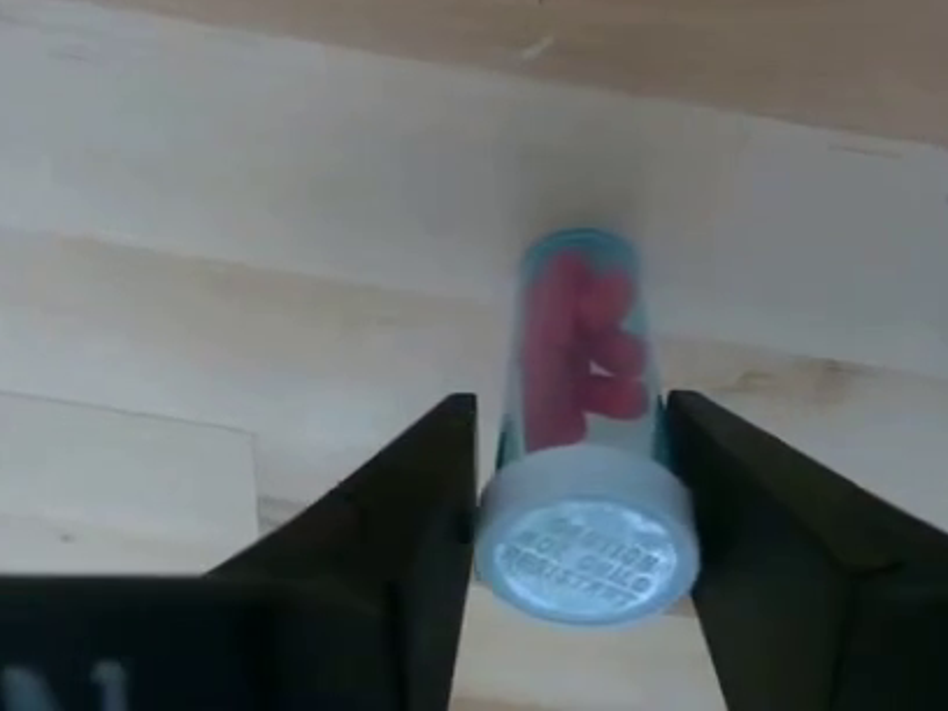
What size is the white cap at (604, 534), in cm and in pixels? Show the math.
Physical span: about 2.4 cm
Edge pixels: (477, 534), (695, 534)
Span in the image = 695 - 477 = 218 px
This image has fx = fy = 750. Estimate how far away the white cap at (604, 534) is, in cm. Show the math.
Distance from the camera = focal length * physical span / span in the image = 750 * 2.4 / 218 = 8.3 cm
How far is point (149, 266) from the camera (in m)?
0.138
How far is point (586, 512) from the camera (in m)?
0.082
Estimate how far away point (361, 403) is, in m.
0.154
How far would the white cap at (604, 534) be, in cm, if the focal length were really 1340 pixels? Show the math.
Distance from the camera = focal length * physical span / span in the image = 1340 * 2.4 / 218 = 14.8 cm
